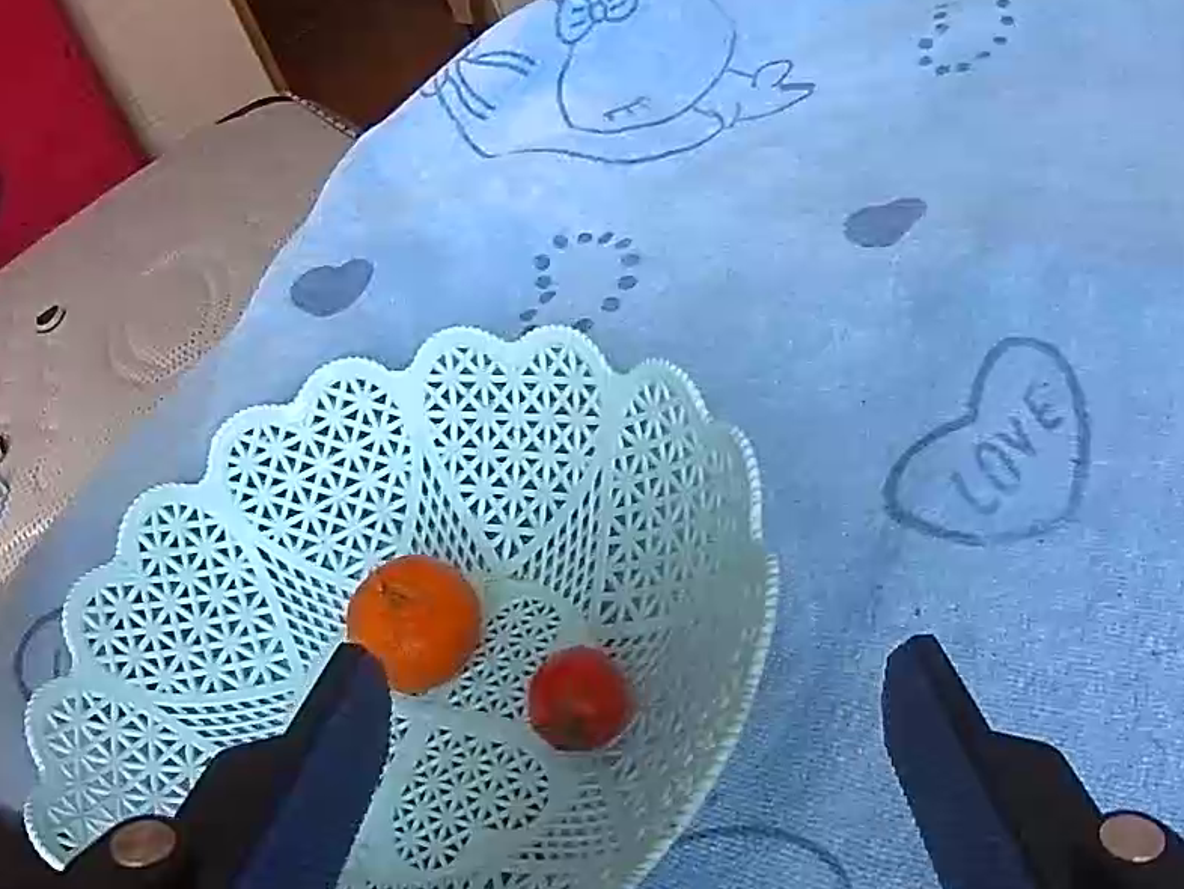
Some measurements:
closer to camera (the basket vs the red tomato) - the red tomato
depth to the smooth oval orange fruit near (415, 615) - 0.242 m
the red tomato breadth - 0.026 m
